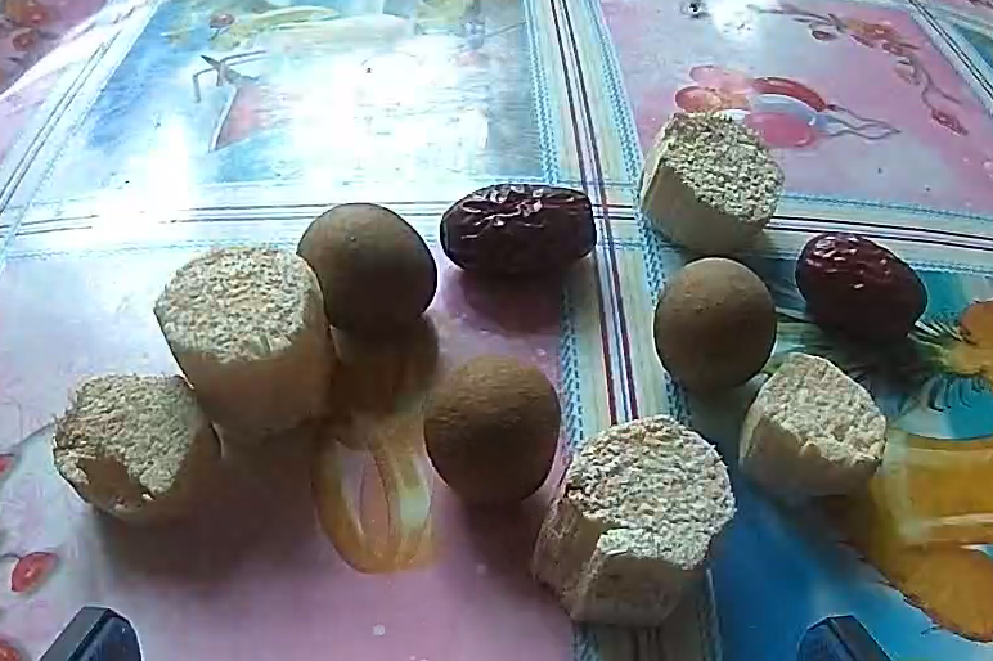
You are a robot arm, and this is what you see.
**Question:** Treating the image as a 2D array with row 0 at the bottom, is the beige chunk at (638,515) in a higher-numbered row than the dark date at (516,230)?
Options: yes | no
**Answer:** no

**Question:** Viewing this photo on a small screen that starts at the top and scrolls down, which of the beige chunk or the dark date comes into view first?
Options: the dark date | the beige chunk
**Answer:** the dark date

